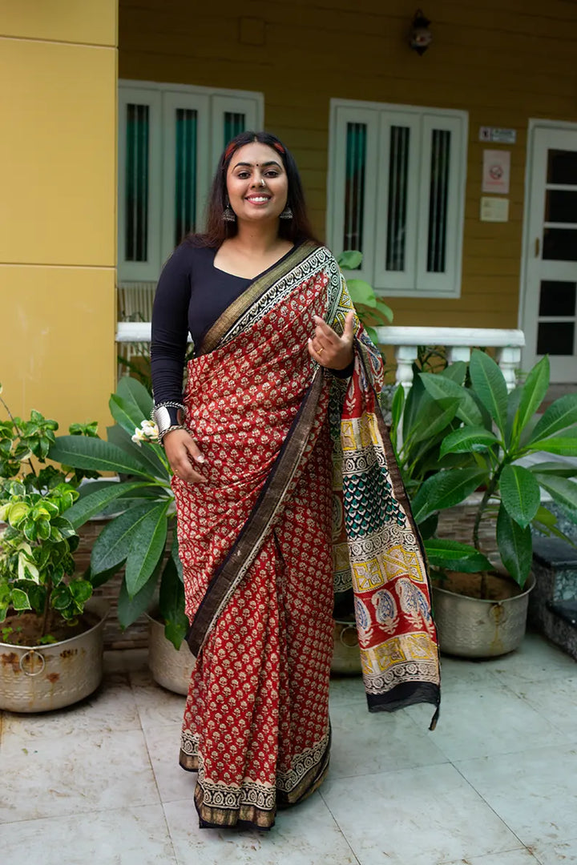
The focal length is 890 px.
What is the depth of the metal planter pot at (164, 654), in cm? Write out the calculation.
Edges: (150, 617), (186, 696)
Real size ≈ 27.8 cm
Apparent size = √((186 − 150)² + (696 − 617)²) = 87 px
Distance from the camera = focal length × real size / apparent size = 890 × 27.8 / 87 = 284.4 cm
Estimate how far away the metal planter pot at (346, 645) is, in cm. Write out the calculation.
Edges: (346, 621), (346, 676)
Real size ≈ 18.6 cm
Apparent size = 676 − 621 = 55 px
Distance from the camera = focal length × real size / apparent size = 890 × 18.6 / 55 = 301.0 cm
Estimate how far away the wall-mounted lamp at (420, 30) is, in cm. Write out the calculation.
Edges: (421, 11), (418, 54)
Real size ≈ 28.6 cm
Apparent size = √((421 − 418)² + (54 − 11)²) = 43 px
Distance from the camera = focal length × real size / apparent size = 890 × 28.6 / 43 = 592.0 cm
